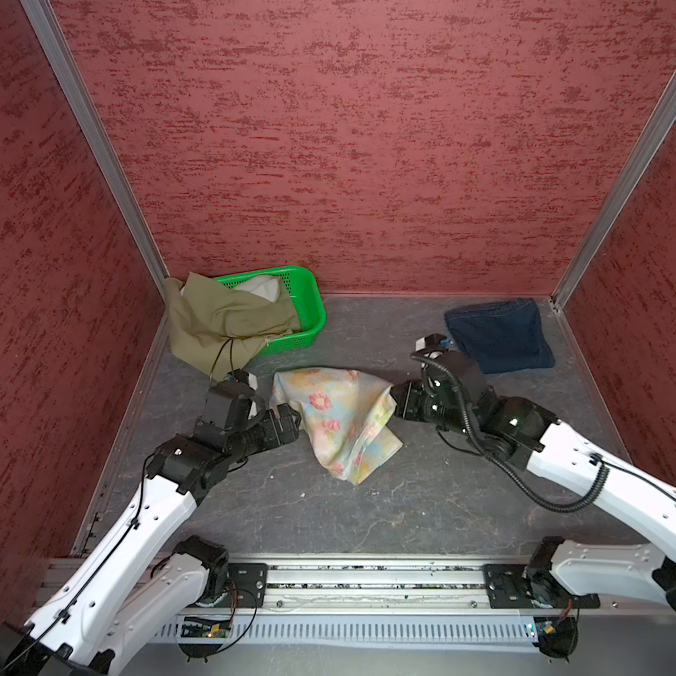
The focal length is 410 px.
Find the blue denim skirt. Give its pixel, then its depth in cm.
(493, 336), 112.5 cm
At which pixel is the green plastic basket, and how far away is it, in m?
(305, 292), 1.186 m
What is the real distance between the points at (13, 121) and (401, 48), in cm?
69.3
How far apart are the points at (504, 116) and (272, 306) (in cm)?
73.9
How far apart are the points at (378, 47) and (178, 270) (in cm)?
78.2
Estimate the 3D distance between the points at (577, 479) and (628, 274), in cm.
73.2
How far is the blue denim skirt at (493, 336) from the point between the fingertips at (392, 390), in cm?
49.8
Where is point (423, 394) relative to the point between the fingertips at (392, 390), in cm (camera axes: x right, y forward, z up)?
3.8, -10.2, 0.8
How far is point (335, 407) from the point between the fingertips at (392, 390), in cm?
18.9
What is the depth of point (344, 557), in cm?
80.4
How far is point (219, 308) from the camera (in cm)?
115.5
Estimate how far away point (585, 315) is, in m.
1.16
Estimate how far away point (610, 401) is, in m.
1.05
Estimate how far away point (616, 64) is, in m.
0.80
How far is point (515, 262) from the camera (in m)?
1.18
